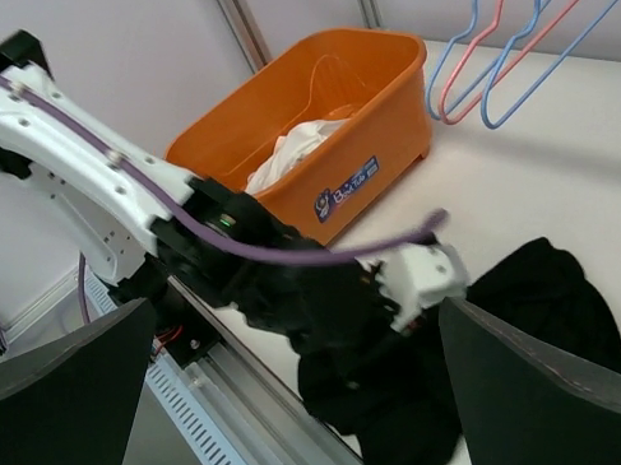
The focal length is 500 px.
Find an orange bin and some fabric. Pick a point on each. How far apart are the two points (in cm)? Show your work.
Orange bin: pixel (358, 75), depth ≈ 85.4 cm
Fabric: pixel (307, 135), depth ≈ 74.5 cm
Difference across the image ≈ 15.7 cm
Depth difference = 85.4 - 74.5 = 10.9 cm
Straight-line distance = √(difference across the image² + depth difference²) = √(15.7² + 10.9²) = 19.1 cm
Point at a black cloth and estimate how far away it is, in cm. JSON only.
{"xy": [395, 404], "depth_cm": 49.6}
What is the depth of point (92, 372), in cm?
10.7
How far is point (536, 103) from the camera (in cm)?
77.0
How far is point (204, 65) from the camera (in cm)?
93.7
